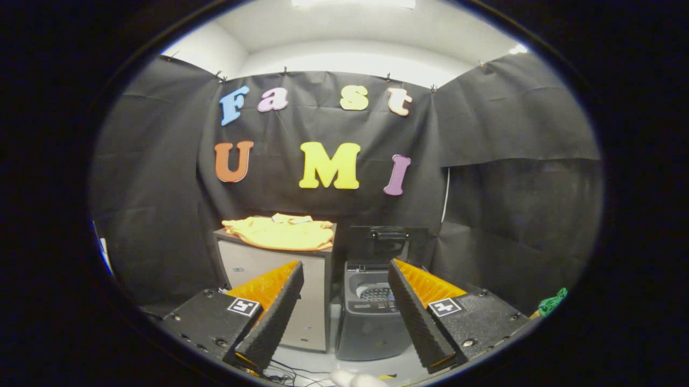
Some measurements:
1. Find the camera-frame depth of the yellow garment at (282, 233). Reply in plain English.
The camera is 524 mm from the yellow garment at (282, 233).
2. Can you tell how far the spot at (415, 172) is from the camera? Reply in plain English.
About 1130 mm from the camera.
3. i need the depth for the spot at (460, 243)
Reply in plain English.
Maybe 884 mm.
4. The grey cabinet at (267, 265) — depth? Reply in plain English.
Approximately 433 mm.
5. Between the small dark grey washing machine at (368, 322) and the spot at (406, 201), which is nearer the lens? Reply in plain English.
The small dark grey washing machine at (368, 322) is the nearer one.
